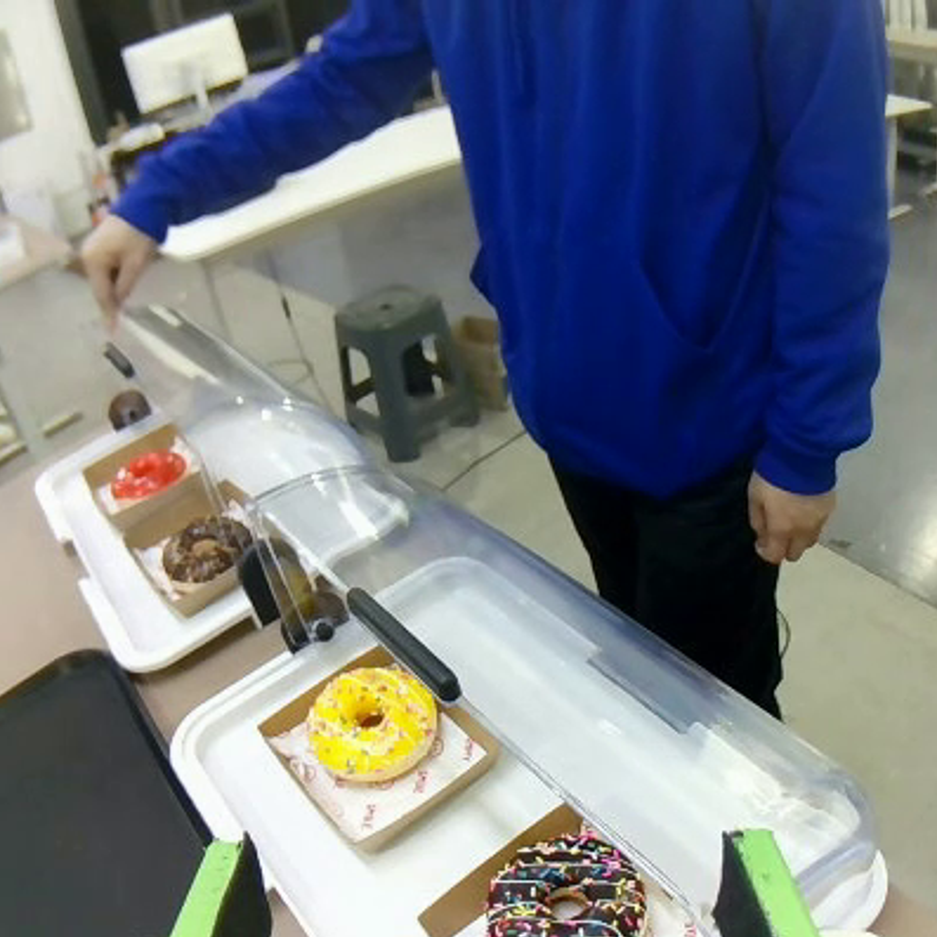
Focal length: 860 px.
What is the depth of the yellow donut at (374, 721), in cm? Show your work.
True size: about 9.5 cm
Opposite edges: (308, 725), (437, 725)
Apparent size = 437 - 308 = 129 px
Depth = focal length * true size / apparent size = 860 * 9.5 / 129 = 63.3 cm
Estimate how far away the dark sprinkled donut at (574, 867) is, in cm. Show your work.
True size: about 9.2 cm
Opposite edges: (487, 908), (645, 908)
Apparent size = 645 - 487 = 158 px
Depth = focal length * true size / apparent size = 860 * 9.2 / 158 = 50.1 cm
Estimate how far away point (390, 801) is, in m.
0.576
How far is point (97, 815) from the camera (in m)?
0.594
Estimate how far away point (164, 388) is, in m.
0.718
